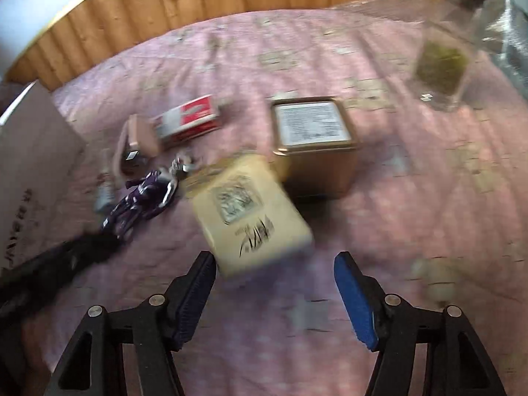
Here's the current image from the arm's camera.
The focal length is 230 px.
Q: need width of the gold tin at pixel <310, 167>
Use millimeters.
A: Around 45 mm
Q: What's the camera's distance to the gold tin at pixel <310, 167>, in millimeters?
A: Around 122 mm
